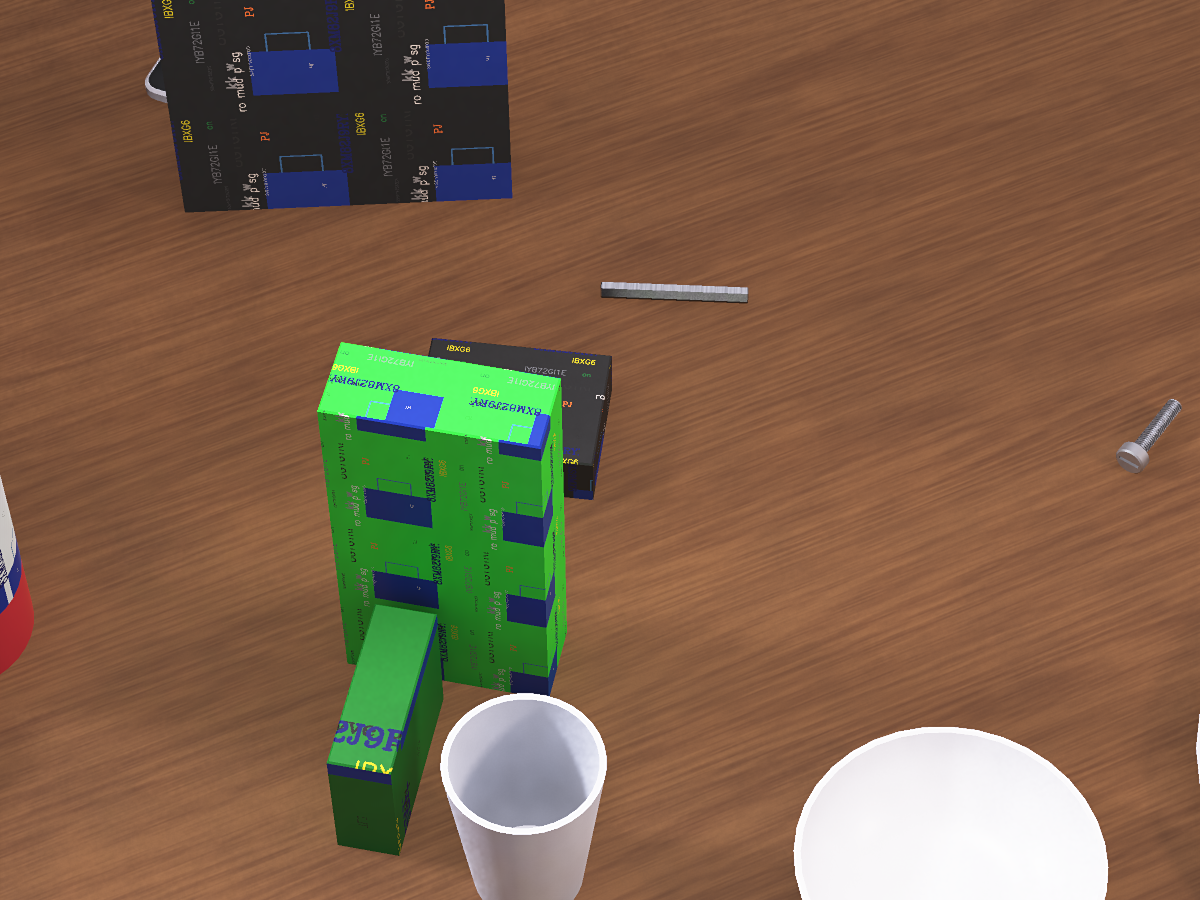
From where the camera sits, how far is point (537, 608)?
1.418 meters

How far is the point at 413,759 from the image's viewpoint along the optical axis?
1.421 meters

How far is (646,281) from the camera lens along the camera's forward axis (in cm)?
163.0

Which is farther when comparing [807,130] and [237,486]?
[807,130]

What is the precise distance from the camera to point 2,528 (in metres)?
1.430

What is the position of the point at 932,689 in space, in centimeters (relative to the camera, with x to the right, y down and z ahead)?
(15.3, 11.0, 147.8)

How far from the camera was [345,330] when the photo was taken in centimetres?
161.1

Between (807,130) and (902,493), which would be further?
(807,130)

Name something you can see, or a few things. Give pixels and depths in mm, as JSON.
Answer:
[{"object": "cup", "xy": [525, 787], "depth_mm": 1411}]

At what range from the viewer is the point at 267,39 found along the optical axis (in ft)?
5.132

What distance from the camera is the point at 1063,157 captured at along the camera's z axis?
1.681 m

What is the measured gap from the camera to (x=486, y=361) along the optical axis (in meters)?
1.561

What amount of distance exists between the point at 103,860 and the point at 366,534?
0.188m

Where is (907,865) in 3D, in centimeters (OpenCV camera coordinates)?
(13.5, 18.3, 141.6)

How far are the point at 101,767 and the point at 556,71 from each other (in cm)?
48.2

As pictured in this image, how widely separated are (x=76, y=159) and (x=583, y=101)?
26.8 centimetres

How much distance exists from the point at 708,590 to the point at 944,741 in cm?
15.1

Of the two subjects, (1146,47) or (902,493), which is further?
(1146,47)
